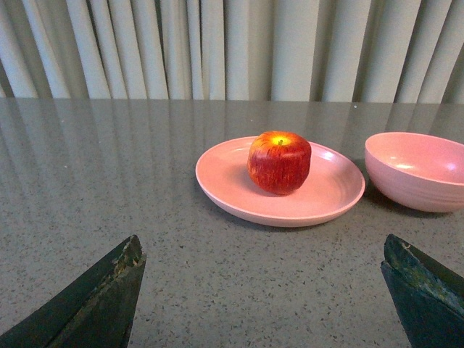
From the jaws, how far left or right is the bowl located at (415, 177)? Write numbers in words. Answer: seventeen centimetres right
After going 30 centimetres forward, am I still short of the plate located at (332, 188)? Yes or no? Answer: no
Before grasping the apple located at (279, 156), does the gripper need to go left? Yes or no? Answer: no
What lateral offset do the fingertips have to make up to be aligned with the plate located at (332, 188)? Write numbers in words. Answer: eleven centimetres right
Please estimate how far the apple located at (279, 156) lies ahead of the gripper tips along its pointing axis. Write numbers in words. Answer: nineteen centimetres
